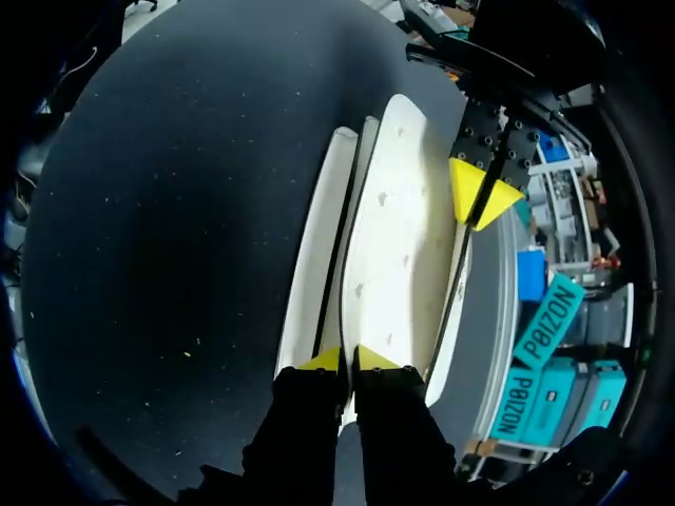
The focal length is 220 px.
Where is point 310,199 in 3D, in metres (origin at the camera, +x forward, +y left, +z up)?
(0.141, 0.025, 0.041)

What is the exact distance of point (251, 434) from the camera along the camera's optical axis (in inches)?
3.92

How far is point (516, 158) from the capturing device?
0.342 feet

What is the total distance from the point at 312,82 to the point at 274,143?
80mm

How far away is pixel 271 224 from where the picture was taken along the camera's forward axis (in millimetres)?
124

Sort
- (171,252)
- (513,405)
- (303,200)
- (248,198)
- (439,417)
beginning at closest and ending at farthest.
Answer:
(171,252) < (248,198) < (303,200) < (439,417) < (513,405)

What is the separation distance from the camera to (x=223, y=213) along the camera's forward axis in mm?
105

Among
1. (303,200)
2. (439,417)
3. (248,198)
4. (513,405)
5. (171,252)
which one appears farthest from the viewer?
(513,405)

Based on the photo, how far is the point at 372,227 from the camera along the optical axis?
0.110 m

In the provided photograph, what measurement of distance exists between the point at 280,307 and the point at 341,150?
12.0cm

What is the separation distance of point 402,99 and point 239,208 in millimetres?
132

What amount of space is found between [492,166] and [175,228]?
19.3 cm

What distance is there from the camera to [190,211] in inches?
3.67

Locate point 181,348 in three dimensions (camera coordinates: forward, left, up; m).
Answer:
(0.085, 0.087, -0.045)

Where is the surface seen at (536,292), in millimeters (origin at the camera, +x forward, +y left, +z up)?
(600, -686, -112)

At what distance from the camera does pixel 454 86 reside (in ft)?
1.374

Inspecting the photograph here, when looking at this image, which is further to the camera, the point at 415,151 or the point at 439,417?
the point at 439,417

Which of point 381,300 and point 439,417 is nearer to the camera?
point 381,300

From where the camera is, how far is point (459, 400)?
11.39 inches

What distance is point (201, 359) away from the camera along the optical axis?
92 millimetres

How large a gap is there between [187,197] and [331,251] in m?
0.092

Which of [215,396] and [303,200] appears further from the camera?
[303,200]

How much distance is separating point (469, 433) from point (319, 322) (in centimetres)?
55.1
